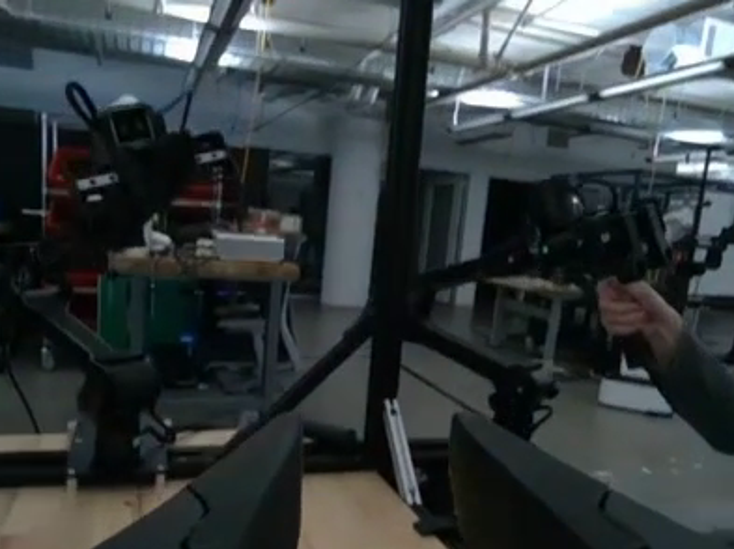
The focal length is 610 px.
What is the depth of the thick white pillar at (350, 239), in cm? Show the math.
Physical size ≈ 163.6 cm
Edges: (347, 305), (358, 120)
Size in pixels = √((358 − 347)² + (305 − 120)²) = 185 px
Distance = focal length × physical size ÷ size in pixels = 610 × 163.6 ÷ 185 = 539.4 cm
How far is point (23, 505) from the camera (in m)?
0.71
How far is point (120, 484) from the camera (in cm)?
78.0
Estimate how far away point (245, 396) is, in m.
3.21
